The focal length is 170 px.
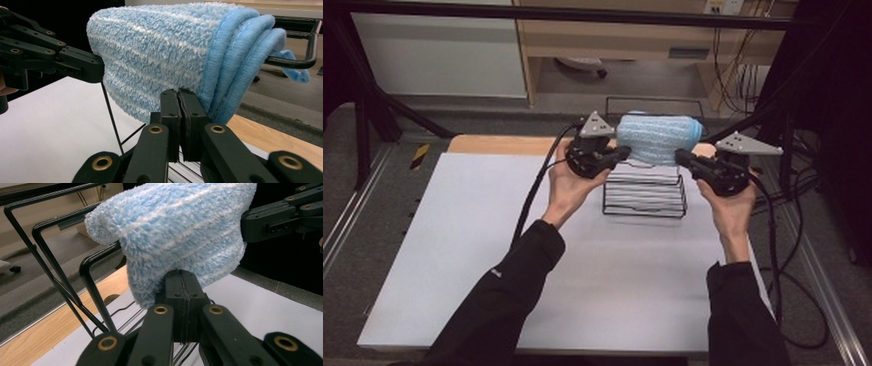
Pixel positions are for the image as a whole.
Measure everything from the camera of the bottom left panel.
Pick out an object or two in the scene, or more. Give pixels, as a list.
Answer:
- blue towel [179,232]

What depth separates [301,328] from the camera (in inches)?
12.97

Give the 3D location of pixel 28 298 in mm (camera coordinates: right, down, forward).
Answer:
(-976, 175, 1201)

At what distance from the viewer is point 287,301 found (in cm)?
38.3

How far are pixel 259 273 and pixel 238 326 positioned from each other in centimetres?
146.0

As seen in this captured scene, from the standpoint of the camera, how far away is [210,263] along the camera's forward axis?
4.76 inches

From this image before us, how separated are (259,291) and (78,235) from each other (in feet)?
6.412

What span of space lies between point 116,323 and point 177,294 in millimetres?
298

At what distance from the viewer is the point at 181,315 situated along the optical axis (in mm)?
79

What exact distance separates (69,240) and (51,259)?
76.86 inches

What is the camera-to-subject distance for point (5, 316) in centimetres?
109.2

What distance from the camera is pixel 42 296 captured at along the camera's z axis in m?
1.217

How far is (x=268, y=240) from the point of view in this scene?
112.3 centimetres

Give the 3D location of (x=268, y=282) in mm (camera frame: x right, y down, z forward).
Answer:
(815, 60, 1254)

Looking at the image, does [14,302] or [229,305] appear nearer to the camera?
[229,305]

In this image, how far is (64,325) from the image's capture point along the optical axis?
0.364 meters

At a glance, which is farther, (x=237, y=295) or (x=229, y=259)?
(x=237, y=295)

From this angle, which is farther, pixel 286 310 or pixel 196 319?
pixel 286 310
